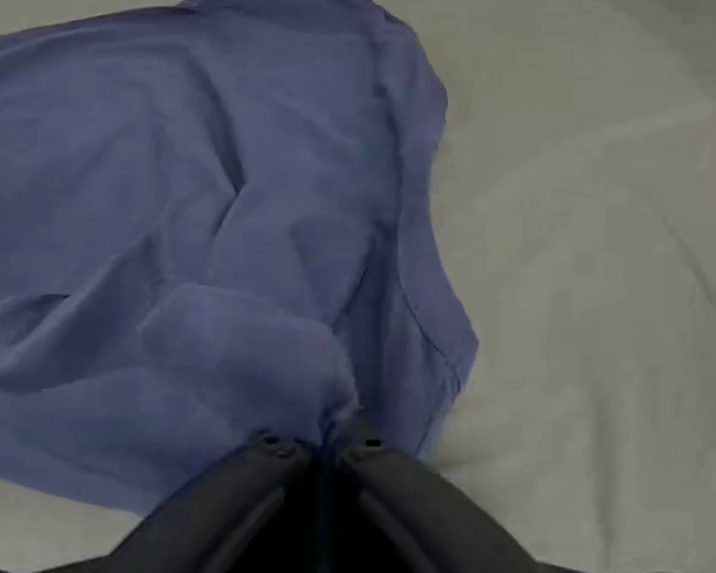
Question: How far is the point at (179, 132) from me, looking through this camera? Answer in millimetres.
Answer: about 252 mm

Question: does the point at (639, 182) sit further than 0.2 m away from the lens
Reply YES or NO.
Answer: YES

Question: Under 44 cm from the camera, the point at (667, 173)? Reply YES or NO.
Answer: YES

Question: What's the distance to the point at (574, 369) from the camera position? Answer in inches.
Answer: about 7.5 in

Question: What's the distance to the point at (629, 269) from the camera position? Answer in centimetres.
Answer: about 22.7 cm

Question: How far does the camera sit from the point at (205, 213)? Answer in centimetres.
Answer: about 21.4 cm

